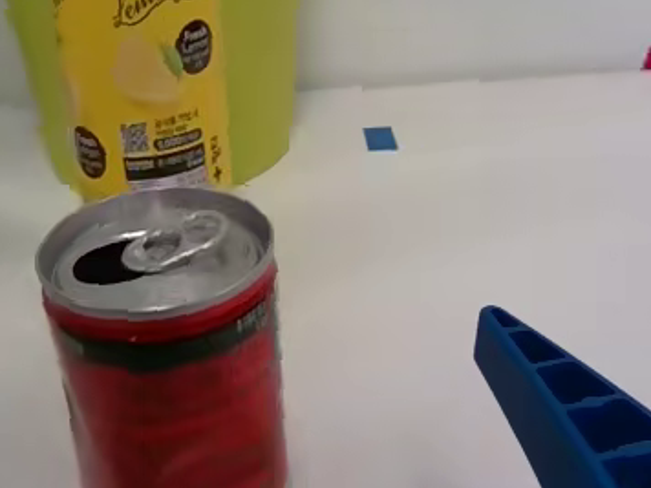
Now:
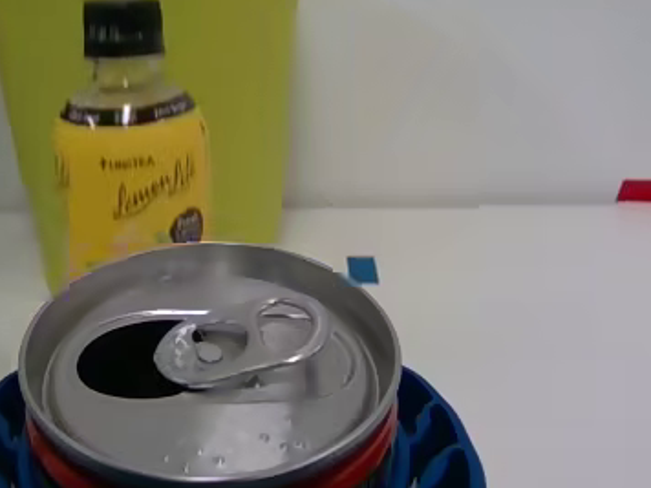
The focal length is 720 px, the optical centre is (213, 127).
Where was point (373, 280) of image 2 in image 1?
[392, 148]
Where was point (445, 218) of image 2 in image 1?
[463, 91]
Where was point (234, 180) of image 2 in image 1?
[243, 33]
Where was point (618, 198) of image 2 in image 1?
[643, 66]
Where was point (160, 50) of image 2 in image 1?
out of view
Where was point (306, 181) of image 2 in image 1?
[317, 61]
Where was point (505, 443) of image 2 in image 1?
[540, 279]
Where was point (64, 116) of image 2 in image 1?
out of view
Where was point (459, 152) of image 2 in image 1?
[477, 23]
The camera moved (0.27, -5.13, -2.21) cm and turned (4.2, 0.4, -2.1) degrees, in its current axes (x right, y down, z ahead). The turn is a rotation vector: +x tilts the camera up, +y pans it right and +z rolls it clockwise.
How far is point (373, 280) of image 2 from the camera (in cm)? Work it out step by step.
Same point in image 1: (392, 148)
Lens distortion: small
Corrected for the turn = (392, 148) rotated by (-4.2, -0.4, 2.1) degrees = (386, 207)
Parallax in y = 207 − 280 = -73 px
Pixels from centre = 207 − 127 = 80 px
Depth = (focal length × move down − pixels from centre × move ahead) ÷ parallax = (720 × (-5.13) − 80 × (-2.21)) ÷ (-73) = (-3693.6 − (-176.8)) ÷ (-73) = -3516.8 ÷ (-73) = 48.2 cm
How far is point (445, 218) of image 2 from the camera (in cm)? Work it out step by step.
Same point in image 1: (463, 91)
Lens distortion: small
Corrected for the turn = (463, 91) rotated by (-4.2, -0.4, 2.1) degrees = (457, 153)
Parallax in y = 153 − 218 = -65 px
Pixels from centre = 153 − 127 = 26 px
Depth = (focal length × move down − pixels from centre × move ahead) ÷ parallax = (720 × (-5.13) − 26 × (-2.21)) ÷ (-65) = (-3693.6 − (-57.46)) ÷ (-65) = -3636.14 ÷ (-65) = 55.9 cm
